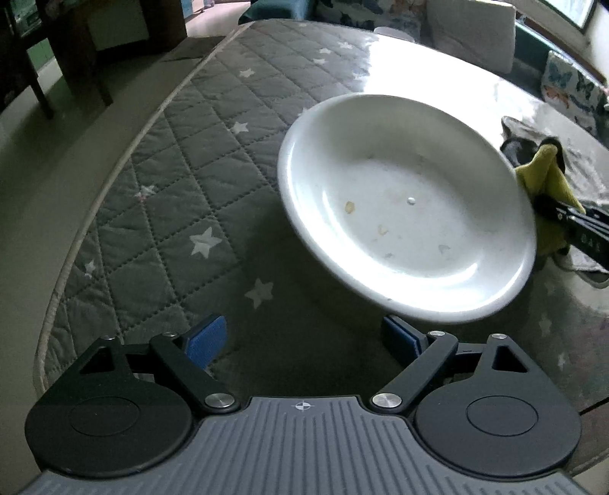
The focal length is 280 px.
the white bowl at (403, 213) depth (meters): 0.234
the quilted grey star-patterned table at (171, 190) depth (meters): 0.239
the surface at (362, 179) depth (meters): 0.248
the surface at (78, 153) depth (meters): 1.193
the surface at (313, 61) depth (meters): 0.357
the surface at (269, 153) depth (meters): 0.263
